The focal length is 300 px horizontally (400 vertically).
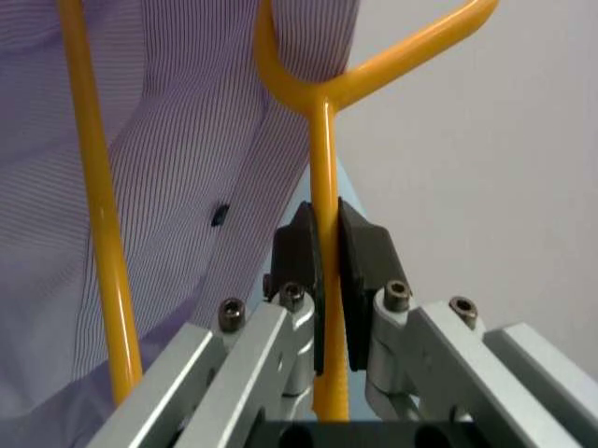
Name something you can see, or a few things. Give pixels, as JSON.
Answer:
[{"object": "hanger", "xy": [322, 141]}]

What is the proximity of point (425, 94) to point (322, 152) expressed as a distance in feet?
1.69

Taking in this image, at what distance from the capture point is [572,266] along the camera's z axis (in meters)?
0.50

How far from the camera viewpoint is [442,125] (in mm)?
547

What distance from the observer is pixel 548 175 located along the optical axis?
1.659 ft

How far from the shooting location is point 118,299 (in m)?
0.12

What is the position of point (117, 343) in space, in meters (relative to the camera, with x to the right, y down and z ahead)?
(-0.070, 0.035, 0.119)

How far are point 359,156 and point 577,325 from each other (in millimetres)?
421

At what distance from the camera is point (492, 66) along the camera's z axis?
52.5cm

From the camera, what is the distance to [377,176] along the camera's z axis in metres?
0.58

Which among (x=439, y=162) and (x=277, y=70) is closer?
(x=277, y=70)

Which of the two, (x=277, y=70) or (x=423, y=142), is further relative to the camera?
(x=423, y=142)

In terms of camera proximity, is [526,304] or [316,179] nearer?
[316,179]

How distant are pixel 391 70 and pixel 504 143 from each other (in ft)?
1.69

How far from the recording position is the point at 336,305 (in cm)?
11.3

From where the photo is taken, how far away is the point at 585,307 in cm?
49.3

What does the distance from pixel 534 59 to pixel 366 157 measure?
0.995 feet

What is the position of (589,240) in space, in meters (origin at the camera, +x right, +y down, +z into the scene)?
(0.483, 0.017, 0.491)
